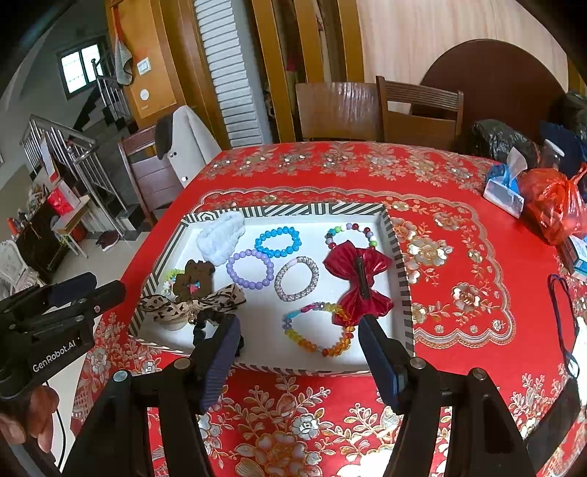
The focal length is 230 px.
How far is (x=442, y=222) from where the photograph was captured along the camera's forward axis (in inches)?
12.44

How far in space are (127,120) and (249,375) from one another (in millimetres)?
3748

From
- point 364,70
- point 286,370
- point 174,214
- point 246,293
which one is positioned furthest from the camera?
point 364,70

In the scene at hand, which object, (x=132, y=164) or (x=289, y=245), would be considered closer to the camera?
(x=289, y=245)

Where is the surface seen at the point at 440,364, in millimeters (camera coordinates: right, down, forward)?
(154, 111, 188)

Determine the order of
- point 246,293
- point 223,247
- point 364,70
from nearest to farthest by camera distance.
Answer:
point 246,293
point 223,247
point 364,70

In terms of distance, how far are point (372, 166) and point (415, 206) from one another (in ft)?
0.51

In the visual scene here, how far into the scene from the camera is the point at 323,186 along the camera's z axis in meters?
0.41

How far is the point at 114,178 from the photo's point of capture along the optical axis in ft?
5.36

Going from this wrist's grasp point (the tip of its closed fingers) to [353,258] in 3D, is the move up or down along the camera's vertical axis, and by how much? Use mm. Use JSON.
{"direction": "up", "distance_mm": 39}

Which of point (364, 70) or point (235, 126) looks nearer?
point (364, 70)

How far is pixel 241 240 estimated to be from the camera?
341mm

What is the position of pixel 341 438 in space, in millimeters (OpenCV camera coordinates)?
(43, 167, 162)

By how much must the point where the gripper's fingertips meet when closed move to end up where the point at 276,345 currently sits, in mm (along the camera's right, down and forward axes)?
(-22, 54, 102)

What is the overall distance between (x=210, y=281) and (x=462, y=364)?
0.32 meters

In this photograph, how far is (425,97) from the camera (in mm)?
609

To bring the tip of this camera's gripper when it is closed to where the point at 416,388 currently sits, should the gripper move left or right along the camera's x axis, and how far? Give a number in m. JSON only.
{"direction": "right", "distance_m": 0.041}

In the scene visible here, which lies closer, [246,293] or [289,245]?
[246,293]

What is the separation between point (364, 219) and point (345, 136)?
0.74m

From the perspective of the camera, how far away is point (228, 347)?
9.7cm

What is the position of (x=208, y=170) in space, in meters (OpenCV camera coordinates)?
(-0.239, -0.246, 0.549)

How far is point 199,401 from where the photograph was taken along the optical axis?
0.201 feet

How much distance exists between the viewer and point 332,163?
47.2 cm

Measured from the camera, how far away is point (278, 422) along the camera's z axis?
0.18m

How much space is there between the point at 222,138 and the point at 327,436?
1.24 meters

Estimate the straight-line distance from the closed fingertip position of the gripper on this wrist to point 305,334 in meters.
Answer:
0.12

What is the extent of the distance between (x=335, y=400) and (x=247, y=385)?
0.09m
